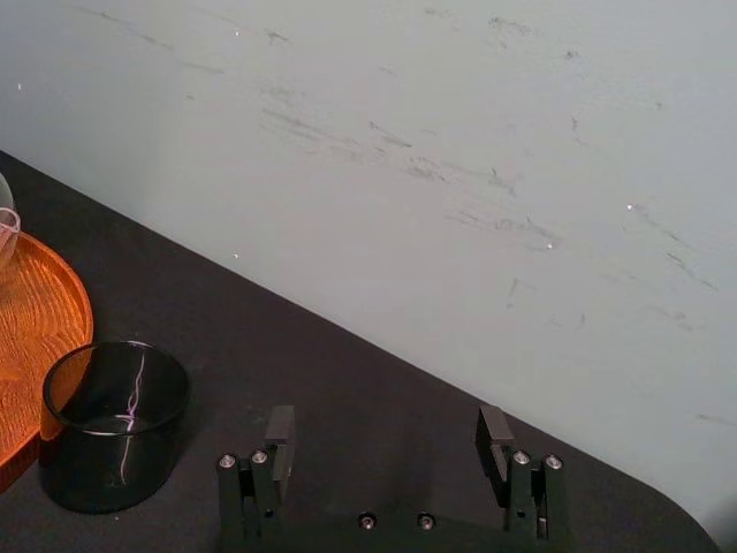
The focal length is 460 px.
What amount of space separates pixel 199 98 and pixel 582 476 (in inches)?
18.19

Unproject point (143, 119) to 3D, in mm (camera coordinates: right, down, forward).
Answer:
(-218, -157, 430)

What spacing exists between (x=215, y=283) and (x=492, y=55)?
0.996 feet

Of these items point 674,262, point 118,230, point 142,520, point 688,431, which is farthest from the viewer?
point 118,230

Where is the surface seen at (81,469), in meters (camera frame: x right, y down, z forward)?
(-0.134, 0.086, 0.208)

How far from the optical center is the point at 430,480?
31.5 cm

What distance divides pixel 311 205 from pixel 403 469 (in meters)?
0.23

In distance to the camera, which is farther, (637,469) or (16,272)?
(637,469)

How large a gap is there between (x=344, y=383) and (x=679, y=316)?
261mm

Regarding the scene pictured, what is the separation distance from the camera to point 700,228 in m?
0.31

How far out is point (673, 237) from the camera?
1.050ft

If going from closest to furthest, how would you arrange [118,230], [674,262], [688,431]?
1. [674,262]
2. [688,431]
3. [118,230]

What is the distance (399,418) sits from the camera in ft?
1.17

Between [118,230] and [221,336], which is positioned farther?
[118,230]

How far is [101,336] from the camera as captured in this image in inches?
12.65

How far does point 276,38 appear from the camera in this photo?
0.36 meters

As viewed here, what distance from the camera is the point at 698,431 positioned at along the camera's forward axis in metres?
0.36

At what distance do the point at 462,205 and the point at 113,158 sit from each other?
1.163 feet

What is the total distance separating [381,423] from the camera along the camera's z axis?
34.6 centimetres

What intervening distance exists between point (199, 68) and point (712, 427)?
0.52m

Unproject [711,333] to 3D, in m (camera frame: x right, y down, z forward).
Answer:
(0.252, 0.037, 0.333)

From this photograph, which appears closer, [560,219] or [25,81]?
[560,219]

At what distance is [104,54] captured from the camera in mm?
420
